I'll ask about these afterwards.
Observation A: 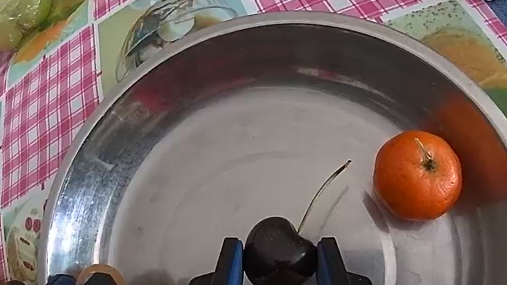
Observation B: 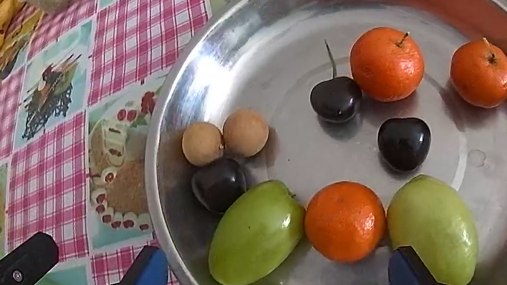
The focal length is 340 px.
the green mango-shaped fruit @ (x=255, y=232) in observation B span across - 36mm.
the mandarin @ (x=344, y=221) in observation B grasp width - 37mm.
